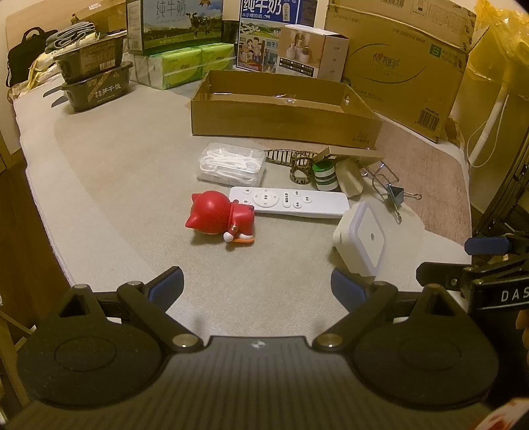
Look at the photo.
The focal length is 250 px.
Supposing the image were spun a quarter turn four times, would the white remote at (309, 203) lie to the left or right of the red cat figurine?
Right.

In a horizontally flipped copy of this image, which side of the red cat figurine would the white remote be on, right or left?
Left.

